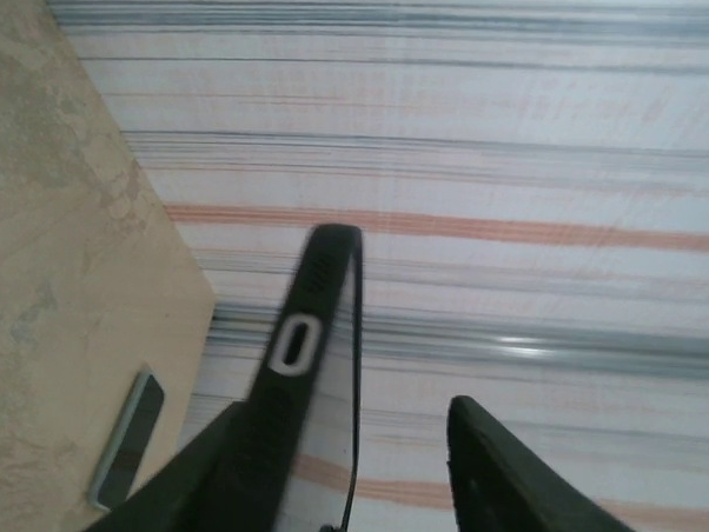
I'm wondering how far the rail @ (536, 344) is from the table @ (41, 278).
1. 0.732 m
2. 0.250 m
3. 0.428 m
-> 1
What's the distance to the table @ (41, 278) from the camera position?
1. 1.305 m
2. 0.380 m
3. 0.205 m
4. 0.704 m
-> 2
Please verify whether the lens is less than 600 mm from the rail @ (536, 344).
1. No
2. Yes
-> 1
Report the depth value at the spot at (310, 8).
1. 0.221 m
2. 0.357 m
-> 2
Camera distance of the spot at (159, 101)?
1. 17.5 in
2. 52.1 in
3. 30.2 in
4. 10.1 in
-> 1
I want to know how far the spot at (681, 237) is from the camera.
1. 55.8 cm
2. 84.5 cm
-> 1
